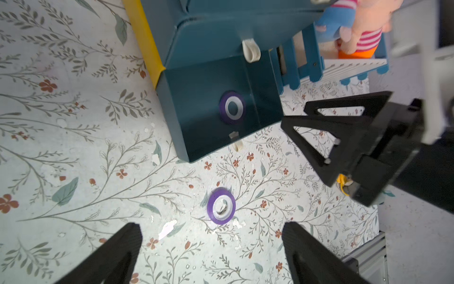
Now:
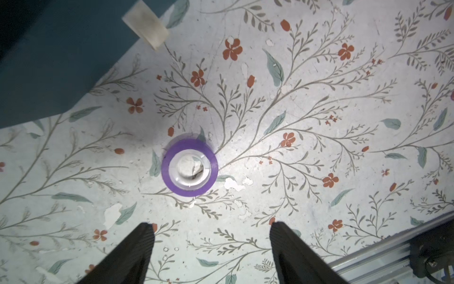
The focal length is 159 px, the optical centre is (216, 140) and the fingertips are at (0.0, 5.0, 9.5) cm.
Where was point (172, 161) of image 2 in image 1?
[216, 200]
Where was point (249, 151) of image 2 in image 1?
[247, 205]
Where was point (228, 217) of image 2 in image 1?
[229, 246]
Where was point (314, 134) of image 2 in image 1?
[273, 204]
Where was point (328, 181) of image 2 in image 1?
[277, 233]
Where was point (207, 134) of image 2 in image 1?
[232, 190]
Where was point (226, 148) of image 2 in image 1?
[239, 200]
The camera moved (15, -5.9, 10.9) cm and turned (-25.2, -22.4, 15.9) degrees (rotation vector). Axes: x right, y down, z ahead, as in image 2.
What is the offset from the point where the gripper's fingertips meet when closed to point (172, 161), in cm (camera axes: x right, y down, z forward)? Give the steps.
Match in image 1: (216, 200)
Lens distortion: small
With the camera's turn undone = (216, 200) rotated by (25.2, 22.4, -15.9) degrees = (287, 118)
Disparity in x = 287 − 172 = 115 px
Pixels from centre = 287 − 216 = 71 px
Depth = (focal length × move right − pixels from centre × move ahead) / disparity = (159 × 15 − 71 × 10.9) / 115 = (2385 − 773.9) / 115 = 1611.1 / 115 = 14.0 cm
Right of the camera ≈ -3.8 cm
Down from the camera ≈ 1.7 cm
From the fingertips = (right, down, depth) − fingertips = (-3.8, 1.7, 14.0) − (0.0, 5.0, 9.5) = (-3.8, -3.3, 4.5) cm
If I closed now, would that point be between the fingertips? no
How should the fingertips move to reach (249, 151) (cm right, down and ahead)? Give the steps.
Match in image 1: (247, 205)
Lens distortion: small
With the camera's turn undone = (247, 205) rotated by (25.2, 22.4, -15.9) degrees = (326, 115)
Disparity in x = 326 − 249 = 77 px
Pixels from centre = 326 − 216 = 110 px
Depth = (focal length × move right − pixels from centre × move ahead) / disparity = (159 × 15 − 110 × 10.9) / 77 = (2385 − 1199) / 77 = 1186 / 77 = 15.4 cm
Right of the camera = (x − centre x) × depth / focal length = (249 − 216) × 15.4 / 159 = 3.2 cm
Down from the camera = (y − centre y) × depth / focal length = (151 − 140) × 15.4 / 159 = 1.1 cm
From the fingertips = (right, down, depth) − fingertips = (3.2, 1.1, 15.4) − (0.0, 5.0, 9.5) = (3.2, -3.9, 5.9) cm
If I closed now, would that point be between the fingertips? no
